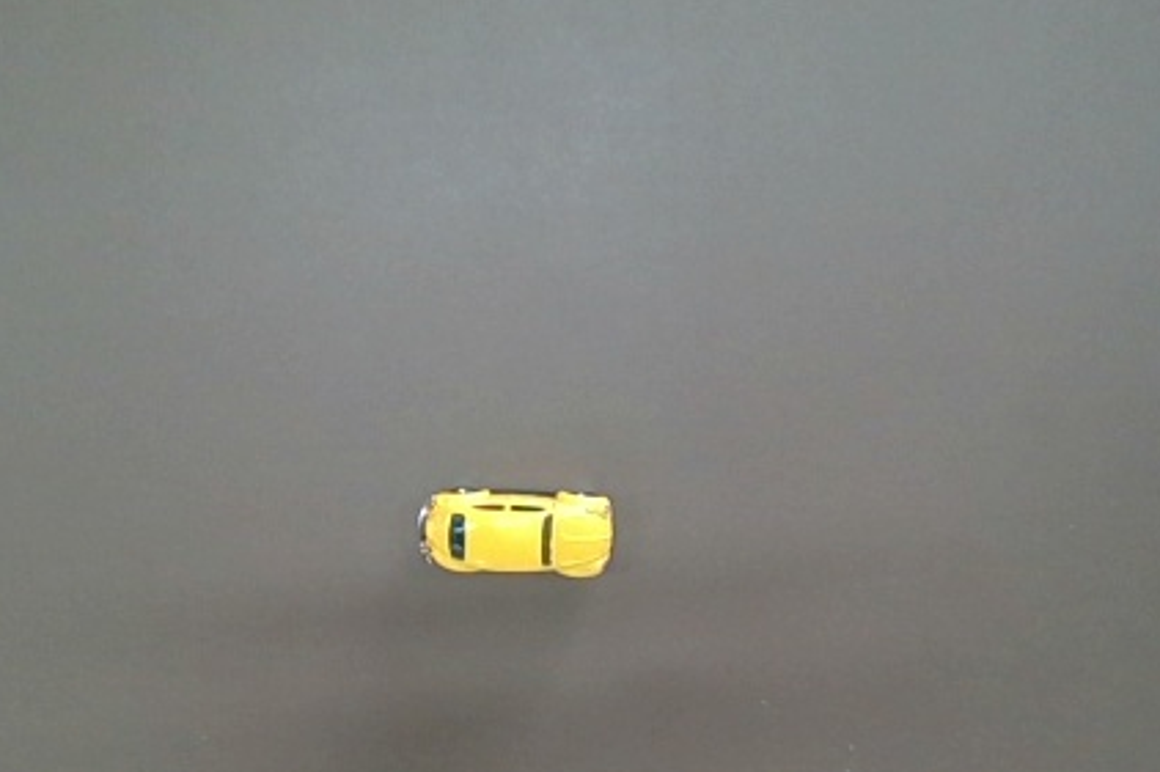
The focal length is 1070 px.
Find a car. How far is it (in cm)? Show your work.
Location: (520, 534)
Edge pixels: (421, 531), (613, 536)
Size in pixels = √((613 − 421)² + (536 − 531)²) = 192 px
Real size ≈ 10.9 cm
Depth = focal length × real size ÷ size in pixels = 1070 × 10.9 ÷ 192 = 60.7 cm
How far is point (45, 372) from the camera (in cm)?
60.8
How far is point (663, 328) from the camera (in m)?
0.602
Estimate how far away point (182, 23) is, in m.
0.572
